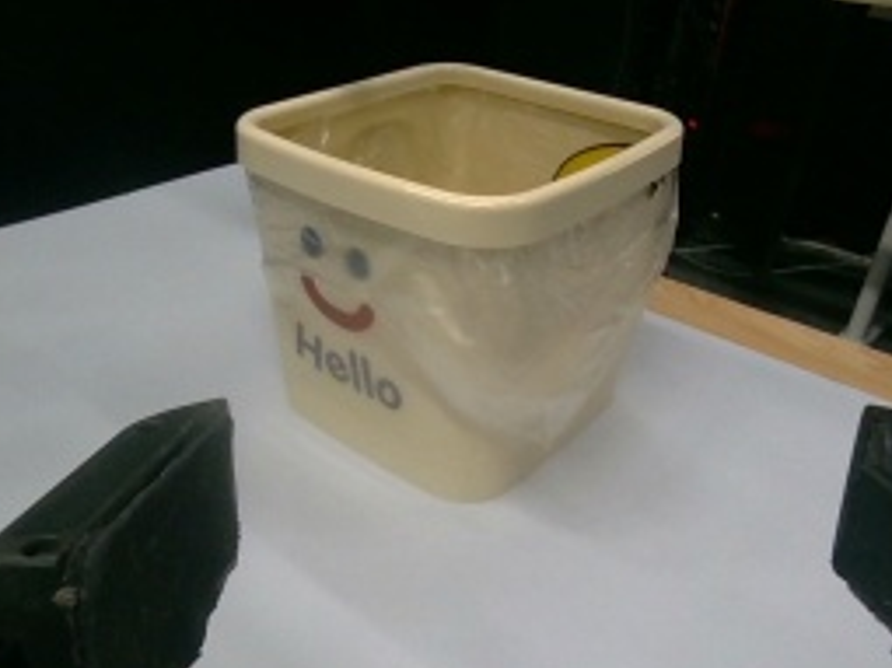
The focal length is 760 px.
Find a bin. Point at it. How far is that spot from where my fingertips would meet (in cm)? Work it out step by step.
Where the fingertips would meet: at (520, 452), depth ≈ 11.2 cm
Bin: at (421, 365), depth ≈ 31.2 cm
Ahead = object depth − fingertip depth = 31.2 − 11.2 = 20.0 cm
Right of the fingertips ≈ -2.5 cm
Down from the fingertips ≈ -2.4 cm
Straight-line distance = √(ahead² + right² + down²) = √(20.0² + (-2.5)² + (-2.4)²) = 20.3 cm
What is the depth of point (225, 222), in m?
0.61
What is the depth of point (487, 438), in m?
0.33
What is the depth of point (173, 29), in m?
1.08
